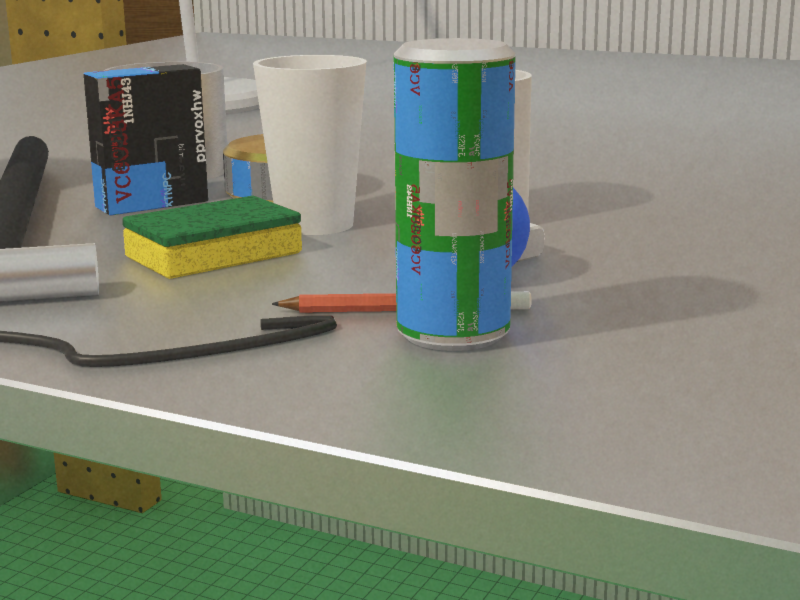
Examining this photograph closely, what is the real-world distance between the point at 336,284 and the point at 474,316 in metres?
0.125

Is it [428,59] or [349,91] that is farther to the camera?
[349,91]

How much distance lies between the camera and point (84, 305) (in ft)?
2.053

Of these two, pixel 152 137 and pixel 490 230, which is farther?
pixel 152 137

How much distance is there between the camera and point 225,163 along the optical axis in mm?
833

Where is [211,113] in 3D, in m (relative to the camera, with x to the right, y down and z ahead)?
(-0.136, -0.134, 0.891)

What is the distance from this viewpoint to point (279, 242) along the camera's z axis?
701 mm

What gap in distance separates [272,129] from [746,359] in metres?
0.322

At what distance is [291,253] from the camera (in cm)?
70.9

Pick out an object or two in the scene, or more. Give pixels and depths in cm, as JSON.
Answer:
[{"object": "box", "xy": [146, 138], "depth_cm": 79.9}]

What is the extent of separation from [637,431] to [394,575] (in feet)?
4.863

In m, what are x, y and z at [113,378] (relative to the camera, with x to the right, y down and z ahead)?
(-0.123, 0.034, 0.531)

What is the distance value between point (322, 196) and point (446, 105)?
231 millimetres

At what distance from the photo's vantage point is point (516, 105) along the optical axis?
2.412ft

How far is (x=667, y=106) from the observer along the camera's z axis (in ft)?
3.884

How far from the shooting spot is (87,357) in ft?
1.778

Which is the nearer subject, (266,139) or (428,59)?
(428,59)

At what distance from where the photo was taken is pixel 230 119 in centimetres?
113.8
